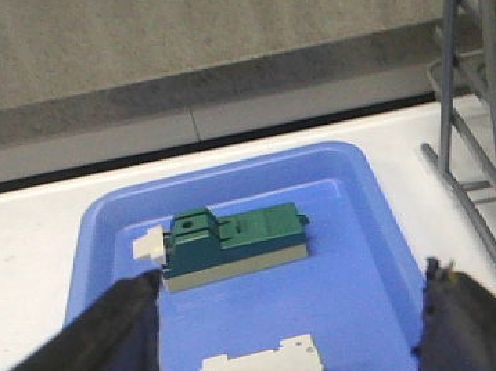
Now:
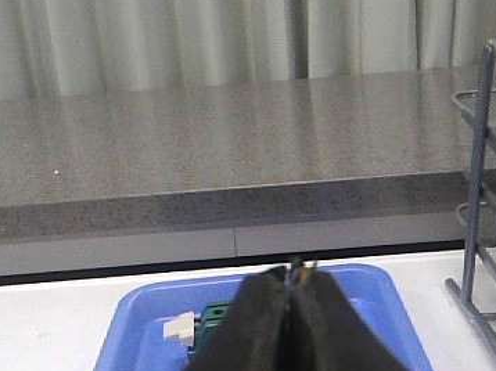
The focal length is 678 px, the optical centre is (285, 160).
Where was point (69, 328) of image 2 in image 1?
[35, 247]
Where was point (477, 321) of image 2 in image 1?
[455, 193]
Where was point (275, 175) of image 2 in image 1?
[226, 48]
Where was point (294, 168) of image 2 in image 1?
[246, 36]
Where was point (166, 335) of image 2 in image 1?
[137, 256]
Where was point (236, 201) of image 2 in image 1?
[188, 85]
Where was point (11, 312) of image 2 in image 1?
out of view
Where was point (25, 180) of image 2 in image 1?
out of view
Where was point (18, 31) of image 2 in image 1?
out of view
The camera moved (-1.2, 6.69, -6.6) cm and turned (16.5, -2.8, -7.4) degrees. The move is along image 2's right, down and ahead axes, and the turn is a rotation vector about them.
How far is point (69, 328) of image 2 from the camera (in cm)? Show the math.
Match in image 1: (35, 247)
Lens distortion: small
With the camera's turn undone = (35, 247) rotated by (-16.5, 2.8, 7.4) degrees = (32, 421)
Shift in y = 421 − 328 = 93 px
Pixels from centre = 421 − 160 = 261 px
Depth = (focal length × move down − pixels from centre × move ahead) / shift = (678 × 6.69 − 261 × (-6.6)) / 93 = (4535.82 − (-1722.6)) / 93 = 6258.42 / 93 = 67.3 cm
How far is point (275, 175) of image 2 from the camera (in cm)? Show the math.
Match in image 1: (226, 48)
Lens distortion: small
With the camera's turn undone = (226, 48) rotated by (-16.5, 2.8, 7.4) degrees = (262, 240)
Shift in y = 240 − 175 = 65 px
Pixels from centre = 240 − 160 = 80 px
Depth = (focal length × move down − pixels from centre × move ahead) / shift = (678 × 6.69 − 80 × (-6.6)) / 65 = (4535.82 − (-528)) / 65 = 5063.82 / 65 = 77.9 cm
